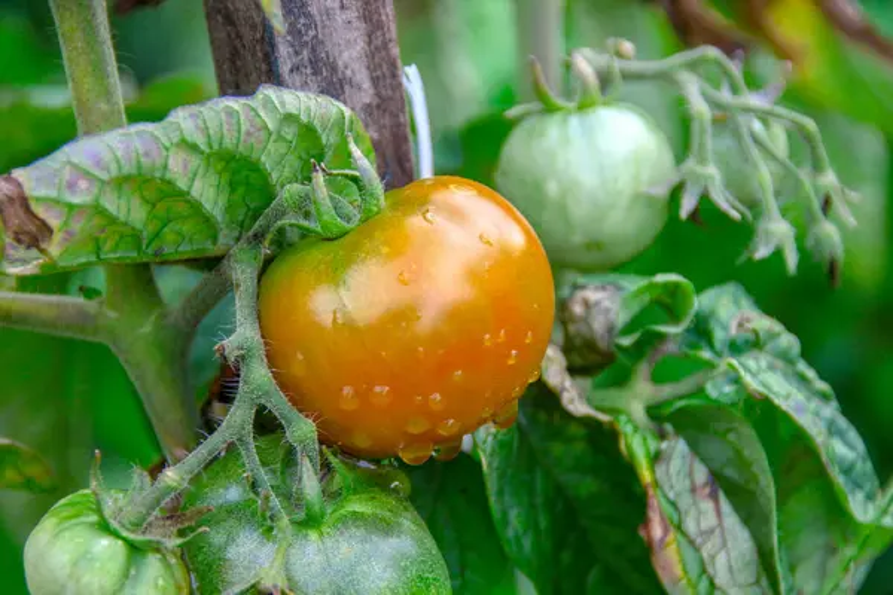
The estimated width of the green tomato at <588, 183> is forty-nine millimetres.
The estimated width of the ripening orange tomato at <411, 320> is sixty-five millimetres.
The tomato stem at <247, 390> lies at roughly three hundred seventy millimetres from the camera.
